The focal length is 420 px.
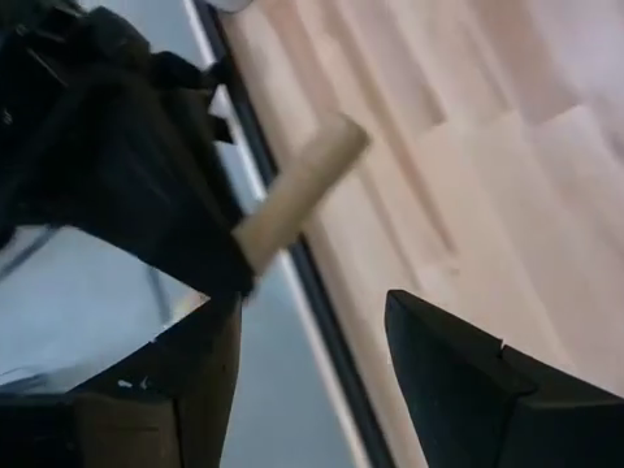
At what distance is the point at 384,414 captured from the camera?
0.431m

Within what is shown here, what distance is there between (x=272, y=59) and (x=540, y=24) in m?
0.277

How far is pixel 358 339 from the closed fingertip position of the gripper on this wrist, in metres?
0.352

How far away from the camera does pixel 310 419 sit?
58.92 inches

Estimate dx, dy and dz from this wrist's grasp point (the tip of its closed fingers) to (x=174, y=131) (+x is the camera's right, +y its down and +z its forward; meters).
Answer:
(-0.046, -0.051, 0.018)

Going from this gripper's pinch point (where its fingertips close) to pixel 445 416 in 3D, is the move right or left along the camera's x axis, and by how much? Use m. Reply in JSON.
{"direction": "right", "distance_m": 0.021}

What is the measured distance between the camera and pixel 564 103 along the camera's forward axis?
0.344 metres

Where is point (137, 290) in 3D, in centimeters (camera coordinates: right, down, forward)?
(-89.5, 28.9, 209.2)

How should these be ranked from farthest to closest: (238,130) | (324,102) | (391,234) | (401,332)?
(238,130) > (324,102) > (391,234) > (401,332)

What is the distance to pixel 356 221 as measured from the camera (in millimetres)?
445

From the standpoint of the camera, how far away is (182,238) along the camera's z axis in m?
0.132

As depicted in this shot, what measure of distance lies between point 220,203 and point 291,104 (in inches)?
14.31

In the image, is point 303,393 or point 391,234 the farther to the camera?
point 303,393

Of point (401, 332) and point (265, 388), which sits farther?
point (265, 388)

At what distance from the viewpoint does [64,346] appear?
7.871 feet

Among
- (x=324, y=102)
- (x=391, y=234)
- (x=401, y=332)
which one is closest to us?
(x=401, y=332)

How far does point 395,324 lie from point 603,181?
314 mm

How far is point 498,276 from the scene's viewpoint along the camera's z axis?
373 millimetres

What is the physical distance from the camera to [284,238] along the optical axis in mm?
139

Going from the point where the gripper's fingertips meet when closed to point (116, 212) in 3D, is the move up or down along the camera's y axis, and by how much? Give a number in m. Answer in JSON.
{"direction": "up", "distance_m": 0.027}

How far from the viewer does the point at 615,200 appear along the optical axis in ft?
1.078

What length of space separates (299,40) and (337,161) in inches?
15.61

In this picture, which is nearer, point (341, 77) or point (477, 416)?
point (477, 416)

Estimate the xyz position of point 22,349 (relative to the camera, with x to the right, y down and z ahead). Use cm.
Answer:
(-182.2, 72.5, 251.3)

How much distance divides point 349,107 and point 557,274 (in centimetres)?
24.9

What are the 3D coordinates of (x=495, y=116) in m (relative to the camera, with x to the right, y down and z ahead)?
(0.157, -0.101, 0.371)

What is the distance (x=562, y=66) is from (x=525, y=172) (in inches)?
3.35
